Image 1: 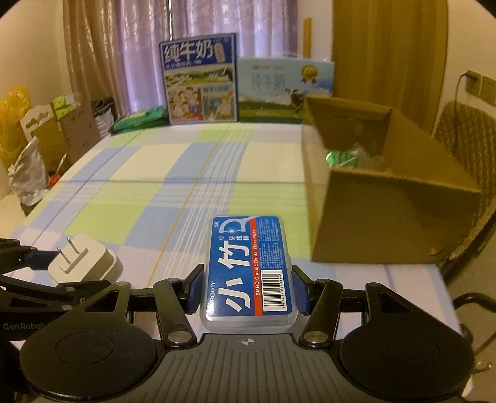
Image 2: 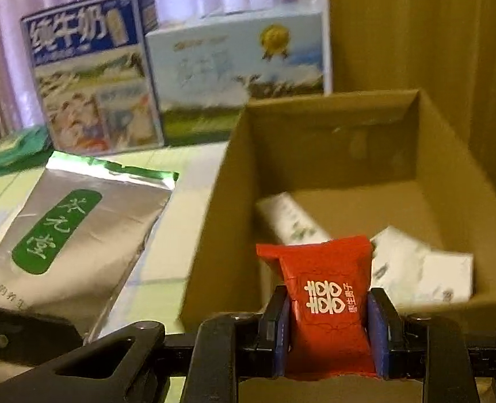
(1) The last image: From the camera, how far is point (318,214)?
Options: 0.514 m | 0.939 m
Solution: 0.514 m
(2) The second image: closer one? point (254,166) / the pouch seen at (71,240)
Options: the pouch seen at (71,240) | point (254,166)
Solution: the pouch seen at (71,240)
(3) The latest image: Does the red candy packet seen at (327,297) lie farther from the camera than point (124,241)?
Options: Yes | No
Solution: No
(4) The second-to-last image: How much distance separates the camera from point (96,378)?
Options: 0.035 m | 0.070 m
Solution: 0.035 m
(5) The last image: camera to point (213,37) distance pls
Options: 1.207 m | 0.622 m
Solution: 0.622 m
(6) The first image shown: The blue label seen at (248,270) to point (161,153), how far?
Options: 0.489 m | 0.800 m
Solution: 0.489 m
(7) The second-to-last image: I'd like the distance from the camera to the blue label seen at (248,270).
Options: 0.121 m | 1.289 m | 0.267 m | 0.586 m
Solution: 0.121 m
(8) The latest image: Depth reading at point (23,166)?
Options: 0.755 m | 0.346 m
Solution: 0.755 m
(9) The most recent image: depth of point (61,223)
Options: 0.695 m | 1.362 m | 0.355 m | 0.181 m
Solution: 0.181 m
